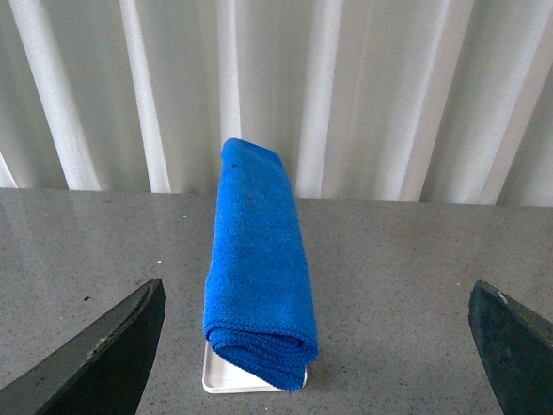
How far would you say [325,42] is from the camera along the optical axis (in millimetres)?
577

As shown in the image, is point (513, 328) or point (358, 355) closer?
point (513, 328)

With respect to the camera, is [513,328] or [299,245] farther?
[299,245]

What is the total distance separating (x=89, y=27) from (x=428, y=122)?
0.581 metres

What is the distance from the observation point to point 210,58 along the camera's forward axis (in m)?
0.621

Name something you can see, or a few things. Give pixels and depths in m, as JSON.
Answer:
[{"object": "towel", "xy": [258, 257], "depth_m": 0.348}]

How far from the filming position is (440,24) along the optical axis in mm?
553

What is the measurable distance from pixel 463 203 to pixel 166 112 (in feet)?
1.929

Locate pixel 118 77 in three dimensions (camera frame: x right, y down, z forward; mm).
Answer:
(-270, -223, 647)

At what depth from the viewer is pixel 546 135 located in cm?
69.5

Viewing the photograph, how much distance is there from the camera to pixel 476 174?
0.707 meters

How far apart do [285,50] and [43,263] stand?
488 mm

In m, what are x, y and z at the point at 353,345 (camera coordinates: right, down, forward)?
(0.089, 0.160, 0.429)

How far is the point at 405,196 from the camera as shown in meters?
0.736

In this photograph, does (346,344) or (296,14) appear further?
(296,14)

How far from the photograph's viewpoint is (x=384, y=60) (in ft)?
2.036

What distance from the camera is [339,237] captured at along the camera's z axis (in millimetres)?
622

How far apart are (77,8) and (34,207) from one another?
0.344 meters
